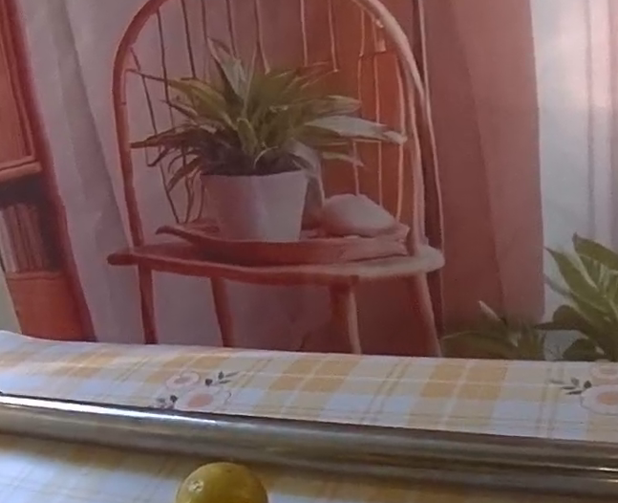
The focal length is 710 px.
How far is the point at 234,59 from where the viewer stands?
0.787 m

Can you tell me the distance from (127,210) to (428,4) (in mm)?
478

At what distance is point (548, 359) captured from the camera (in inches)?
29.50

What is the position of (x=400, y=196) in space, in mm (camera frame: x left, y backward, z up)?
(-97, -764, 60)

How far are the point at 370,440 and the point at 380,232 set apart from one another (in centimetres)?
45.5

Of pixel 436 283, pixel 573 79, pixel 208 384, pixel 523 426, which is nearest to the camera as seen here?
pixel 523 426

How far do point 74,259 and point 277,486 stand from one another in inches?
28.52

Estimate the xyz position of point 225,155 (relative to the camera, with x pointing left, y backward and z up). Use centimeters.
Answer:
(9.9, -83.9, 11.4)

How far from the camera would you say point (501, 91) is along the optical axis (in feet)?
2.209

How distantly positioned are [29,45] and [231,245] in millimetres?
411

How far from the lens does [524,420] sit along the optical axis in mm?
389

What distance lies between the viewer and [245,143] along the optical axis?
32.34 inches

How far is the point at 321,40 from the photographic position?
0.736m

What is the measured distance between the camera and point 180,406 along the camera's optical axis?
47.5 centimetres

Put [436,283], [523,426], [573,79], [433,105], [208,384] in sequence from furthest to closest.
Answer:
[436,283] > [433,105] > [573,79] > [208,384] > [523,426]

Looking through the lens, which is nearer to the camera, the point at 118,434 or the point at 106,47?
the point at 118,434

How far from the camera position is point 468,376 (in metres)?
0.450

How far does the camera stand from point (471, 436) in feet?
1.093

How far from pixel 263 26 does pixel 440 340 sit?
0.407 metres

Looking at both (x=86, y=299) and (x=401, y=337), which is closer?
(x=401, y=337)

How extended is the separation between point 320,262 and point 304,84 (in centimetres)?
20.7

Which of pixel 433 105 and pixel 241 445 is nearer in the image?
pixel 241 445

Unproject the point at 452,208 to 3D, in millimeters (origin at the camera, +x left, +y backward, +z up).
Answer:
(-149, -746, 46)
